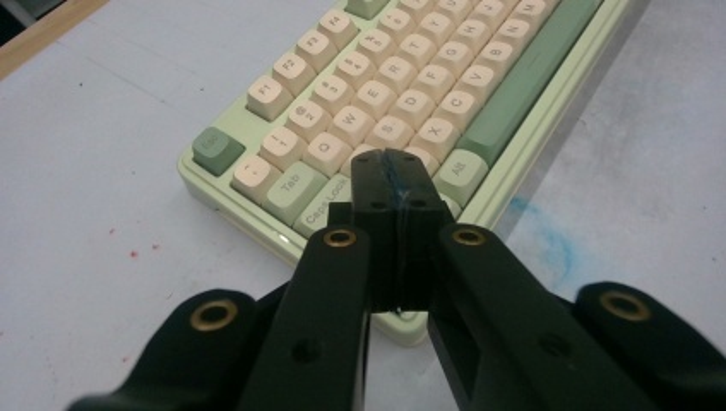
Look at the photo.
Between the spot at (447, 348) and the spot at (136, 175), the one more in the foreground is the spot at (447, 348).
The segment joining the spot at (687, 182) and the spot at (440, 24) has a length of 13.9 cm.
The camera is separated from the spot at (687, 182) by 16.6 cm.
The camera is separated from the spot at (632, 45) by 20.9 cm.
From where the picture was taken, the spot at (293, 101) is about 18.9 cm away.
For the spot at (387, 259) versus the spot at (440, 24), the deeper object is the spot at (440, 24).
